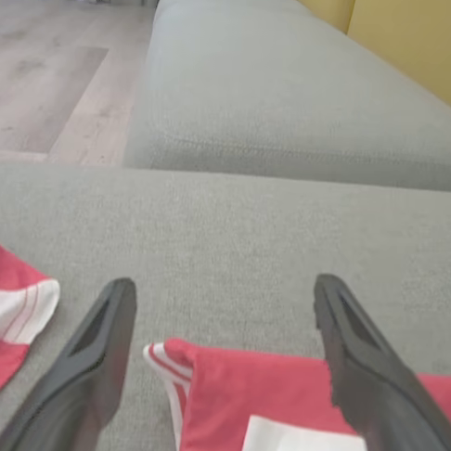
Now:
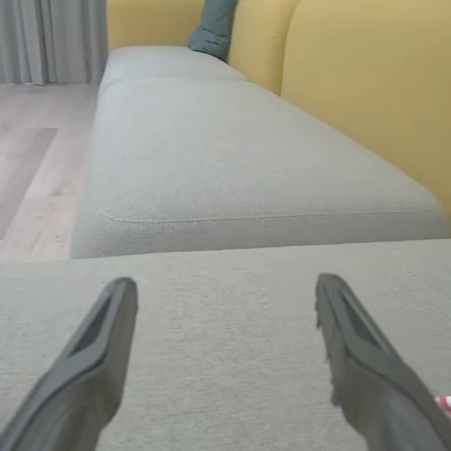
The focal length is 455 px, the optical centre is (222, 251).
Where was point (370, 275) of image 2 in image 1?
[444, 219]
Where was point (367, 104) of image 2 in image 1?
[445, 52]
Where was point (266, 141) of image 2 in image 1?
[334, 77]
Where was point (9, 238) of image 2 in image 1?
[55, 152]
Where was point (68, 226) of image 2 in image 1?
[113, 148]
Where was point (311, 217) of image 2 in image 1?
[375, 160]
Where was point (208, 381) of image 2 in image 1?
[276, 296]
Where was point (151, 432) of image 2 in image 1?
[219, 335]
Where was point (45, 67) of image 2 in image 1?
out of view
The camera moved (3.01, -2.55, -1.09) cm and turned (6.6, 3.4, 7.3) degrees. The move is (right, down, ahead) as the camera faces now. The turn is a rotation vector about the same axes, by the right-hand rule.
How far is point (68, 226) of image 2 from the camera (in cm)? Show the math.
In image 1: (113, 148)
Lens distortion: small
With the camera's turn undone = (113, 148) rotated by (-6.6, -3.4, -7.3) degrees = (77, 217)
Parallax in x = 77 − 68 = 9 px, too small to triangulate
Depth by eye ≈ 131.0 cm
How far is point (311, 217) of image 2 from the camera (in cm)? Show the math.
In image 1: (375, 160)
Lens distortion: small
With the camera's turn undone = (375, 160) rotated by (-6.6, -3.4, -7.3) degrees = (334, 198)
Parallax in x = 334 − 311 = 23 px
Pixels from centre = 334 − 222 = 112 px
Depth = (focal length × move right − pixels from centre × move ahead) / parallax = (455 × 3.01 − 112 × (-1.09)) / 23 = (1369.55 − (-122.08)) / 23 = 1491.63 / 23 = 64.9 cm
